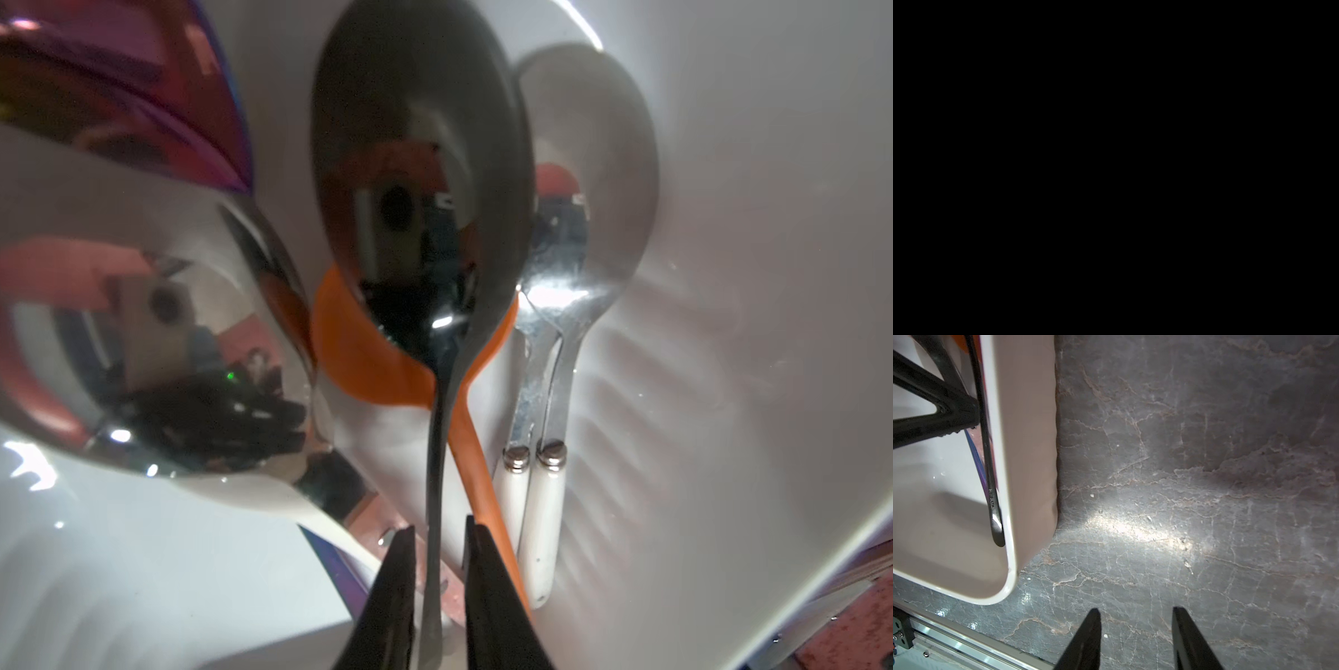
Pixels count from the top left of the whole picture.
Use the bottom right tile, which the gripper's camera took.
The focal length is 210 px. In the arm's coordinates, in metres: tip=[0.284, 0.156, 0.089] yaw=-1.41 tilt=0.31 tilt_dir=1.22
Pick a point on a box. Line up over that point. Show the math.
Box: at (1024, 452)
Spot straight below the gripper: (1163, 540)
Offset right in the picture ~ -0.077 m
Offset up in the picture ~ 0.067 m
Picture right, in the arm's axes = (cos(yaw), sin(yaw)) = (cos(-1.41), sin(-1.41)) = (0.160, -0.987)
Picture up, in the arm's axes = (-sin(yaw), cos(yaw)) = (0.987, 0.160)
Move = offset right * picture right + offset up * picture up = -0.077 * (0.160, -0.987) + 0.067 * (0.987, 0.160) = (0.054, 0.087) m
Goal = tip + move = (0.284, 0.156) + (0.054, 0.087) = (0.338, 0.243) m
Distance to move = sqrt(0.054**2 + 0.087**2) = 0.102 m
Lined up before moving (within 0.02 m)? 0.102 >= 0.02, so no
